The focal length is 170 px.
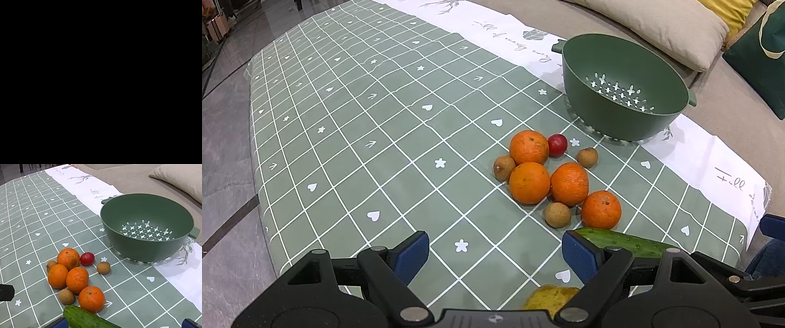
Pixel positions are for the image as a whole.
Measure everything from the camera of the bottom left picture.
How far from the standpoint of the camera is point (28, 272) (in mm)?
362

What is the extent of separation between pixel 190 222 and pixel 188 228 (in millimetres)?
14

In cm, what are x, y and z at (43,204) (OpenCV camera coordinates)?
(-21.0, -15.5, 60.4)

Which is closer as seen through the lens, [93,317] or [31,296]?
[93,317]

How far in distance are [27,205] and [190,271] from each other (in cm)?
58.7

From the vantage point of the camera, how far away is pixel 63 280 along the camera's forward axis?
12.10 inches

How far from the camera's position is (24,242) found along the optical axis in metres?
0.445

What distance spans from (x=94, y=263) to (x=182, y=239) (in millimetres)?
180

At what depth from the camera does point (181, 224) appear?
0.380m

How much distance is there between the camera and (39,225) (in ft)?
1.636

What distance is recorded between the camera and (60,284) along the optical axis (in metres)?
0.307

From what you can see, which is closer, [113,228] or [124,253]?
[124,253]

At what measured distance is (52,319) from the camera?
27.3 cm

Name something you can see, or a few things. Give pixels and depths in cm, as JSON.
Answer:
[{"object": "green checked tablecloth", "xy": [11, 225], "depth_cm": 52.6}, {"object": "green colander", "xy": [147, 226], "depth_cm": 45.0}, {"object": "cherry tomato", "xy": [87, 258], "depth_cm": 35.1}]

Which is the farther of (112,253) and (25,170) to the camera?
(25,170)

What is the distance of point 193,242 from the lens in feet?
1.316

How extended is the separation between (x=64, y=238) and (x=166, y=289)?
26.8 cm

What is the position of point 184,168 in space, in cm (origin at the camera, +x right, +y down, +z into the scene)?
(31.1, -32.1, 59.7)
